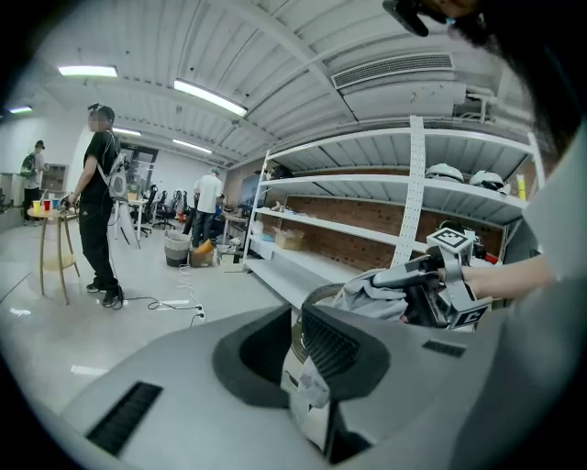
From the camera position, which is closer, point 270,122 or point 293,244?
point 293,244

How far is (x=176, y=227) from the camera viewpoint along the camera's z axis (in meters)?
3.69

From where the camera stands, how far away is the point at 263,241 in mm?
1845

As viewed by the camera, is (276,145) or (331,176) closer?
(331,176)

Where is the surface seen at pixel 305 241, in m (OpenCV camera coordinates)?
(0.201, 0.094, 2.159)

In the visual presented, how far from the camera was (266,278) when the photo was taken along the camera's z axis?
1.72 metres

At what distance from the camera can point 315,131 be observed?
2011 millimetres

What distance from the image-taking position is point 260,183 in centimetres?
205.2

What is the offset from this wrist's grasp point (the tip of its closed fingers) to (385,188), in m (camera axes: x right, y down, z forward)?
(0.802, -0.468, 0.934)

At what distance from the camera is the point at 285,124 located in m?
2.46

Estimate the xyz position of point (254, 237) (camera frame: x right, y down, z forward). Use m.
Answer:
(-0.566, 0.020, 1.986)

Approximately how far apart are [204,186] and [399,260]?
3.01 m

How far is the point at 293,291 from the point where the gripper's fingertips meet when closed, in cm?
154.8

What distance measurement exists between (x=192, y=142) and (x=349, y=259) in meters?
5.20

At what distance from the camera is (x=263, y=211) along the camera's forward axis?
1901 mm

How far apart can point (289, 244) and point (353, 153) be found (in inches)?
51.50

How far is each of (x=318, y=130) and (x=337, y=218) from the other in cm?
153.1

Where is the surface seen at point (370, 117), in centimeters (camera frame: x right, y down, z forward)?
(105.2, -162.8, 139.6)

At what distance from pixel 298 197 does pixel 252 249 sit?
1640mm

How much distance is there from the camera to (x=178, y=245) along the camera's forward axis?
1.57 metres

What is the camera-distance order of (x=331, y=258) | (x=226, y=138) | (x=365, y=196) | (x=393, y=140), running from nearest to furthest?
1. (x=393, y=140)
2. (x=365, y=196)
3. (x=331, y=258)
4. (x=226, y=138)

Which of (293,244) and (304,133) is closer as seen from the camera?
(293,244)

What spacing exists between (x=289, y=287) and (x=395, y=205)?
1560 mm

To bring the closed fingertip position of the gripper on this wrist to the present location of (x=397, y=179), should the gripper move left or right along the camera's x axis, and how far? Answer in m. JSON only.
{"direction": "right", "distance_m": 0.725}

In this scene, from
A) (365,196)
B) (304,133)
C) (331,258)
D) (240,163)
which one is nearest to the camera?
(365,196)

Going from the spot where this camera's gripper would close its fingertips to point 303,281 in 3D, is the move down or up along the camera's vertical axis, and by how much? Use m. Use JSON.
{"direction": "down", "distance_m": 0.586}

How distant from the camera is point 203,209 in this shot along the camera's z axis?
2.32 meters
